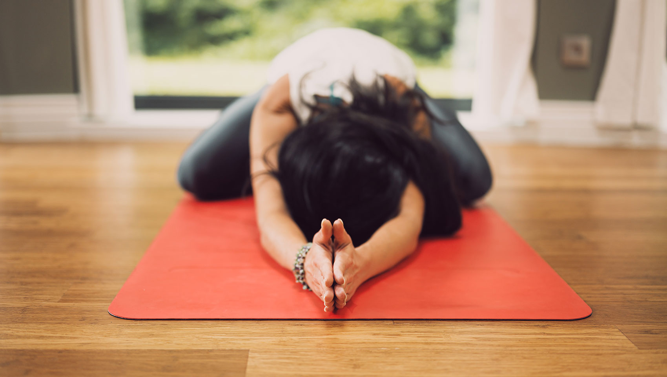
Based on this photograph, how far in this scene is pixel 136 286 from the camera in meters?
1.13

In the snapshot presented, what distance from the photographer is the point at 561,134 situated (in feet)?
9.94

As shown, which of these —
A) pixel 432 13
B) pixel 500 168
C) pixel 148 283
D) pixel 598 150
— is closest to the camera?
pixel 148 283

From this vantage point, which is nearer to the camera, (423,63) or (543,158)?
(543,158)

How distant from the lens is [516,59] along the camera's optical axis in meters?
2.85

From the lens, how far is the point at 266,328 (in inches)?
38.0

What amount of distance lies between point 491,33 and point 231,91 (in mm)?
1831

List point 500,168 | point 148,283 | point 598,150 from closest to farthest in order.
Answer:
point 148,283 < point 500,168 < point 598,150

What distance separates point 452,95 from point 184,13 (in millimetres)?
1954

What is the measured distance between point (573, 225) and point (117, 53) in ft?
8.45

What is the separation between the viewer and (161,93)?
3.33 m

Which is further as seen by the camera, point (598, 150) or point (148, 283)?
point (598, 150)

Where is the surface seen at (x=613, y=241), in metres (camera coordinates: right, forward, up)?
(0.83, 1.46, -0.16)

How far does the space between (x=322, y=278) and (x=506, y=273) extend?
515 mm

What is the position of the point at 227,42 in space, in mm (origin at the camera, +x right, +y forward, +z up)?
(-790, 3689, 1089)

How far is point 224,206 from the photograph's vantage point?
5.71 ft

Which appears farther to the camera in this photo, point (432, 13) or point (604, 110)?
point (432, 13)

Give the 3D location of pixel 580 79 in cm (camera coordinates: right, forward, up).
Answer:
(149, 298, 65)

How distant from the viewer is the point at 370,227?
124cm

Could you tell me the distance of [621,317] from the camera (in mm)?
1023

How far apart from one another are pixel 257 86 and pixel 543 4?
2097 millimetres

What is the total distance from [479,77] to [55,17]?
2515 mm

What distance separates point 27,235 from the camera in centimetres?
146
